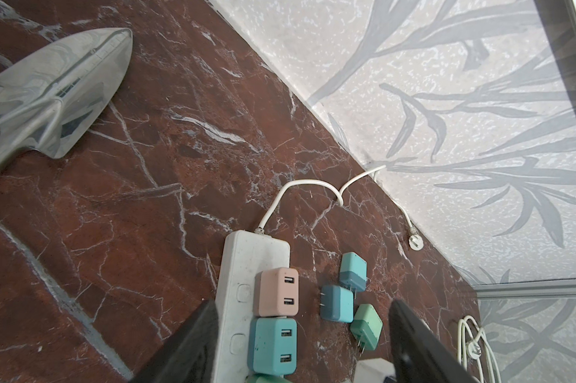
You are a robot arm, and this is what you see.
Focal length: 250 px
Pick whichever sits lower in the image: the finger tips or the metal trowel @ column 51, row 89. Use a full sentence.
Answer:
In the image, the finger tips appear lower than the metal trowel @ column 51, row 89.
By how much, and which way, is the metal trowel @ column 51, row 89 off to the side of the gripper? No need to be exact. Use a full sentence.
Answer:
To be in line with the metal trowel @ column 51, row 89, the fingertips should slide 22cm left.
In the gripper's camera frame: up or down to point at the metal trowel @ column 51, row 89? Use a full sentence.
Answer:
To face the metal trowel @ column 51, row 89 head-on, the arm should shift in its camera frame up.
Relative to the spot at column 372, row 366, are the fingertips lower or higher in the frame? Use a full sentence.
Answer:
The fingertips are higher in the frame.
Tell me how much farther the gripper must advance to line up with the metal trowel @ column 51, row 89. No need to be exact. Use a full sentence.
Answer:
The fingertips would come level with the metal trowel @ column 51, row 89 after a forward move of 17cm.
